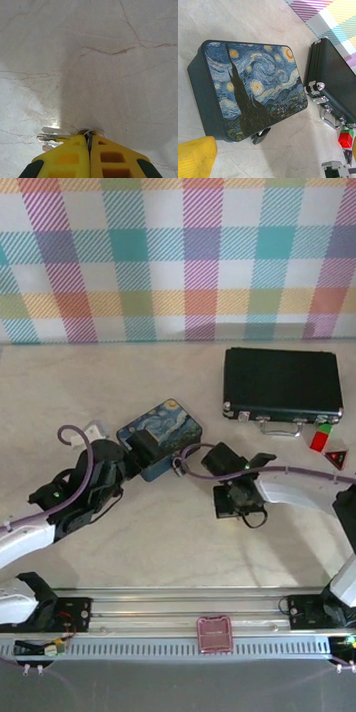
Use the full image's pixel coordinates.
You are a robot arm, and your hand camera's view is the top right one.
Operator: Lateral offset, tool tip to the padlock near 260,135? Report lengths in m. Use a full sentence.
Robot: Lining my fingers up with the padlock near 260,135 takes a sideways move of 0.038 m left.
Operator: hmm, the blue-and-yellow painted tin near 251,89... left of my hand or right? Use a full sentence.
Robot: To line up with the blue-and-yellow painted tin near 251,89, the gripper must shift left.
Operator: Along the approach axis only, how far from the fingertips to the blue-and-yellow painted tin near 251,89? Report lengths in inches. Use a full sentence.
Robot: For the fingertips to be even with the blue-and-yellow painted tin near 251,89, the arm must advance 4.5 in.
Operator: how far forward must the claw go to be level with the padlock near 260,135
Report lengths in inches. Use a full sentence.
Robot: In the pointing direction, the distance still to close between the jaws and the padlock near 260,135 is 4.7 in.
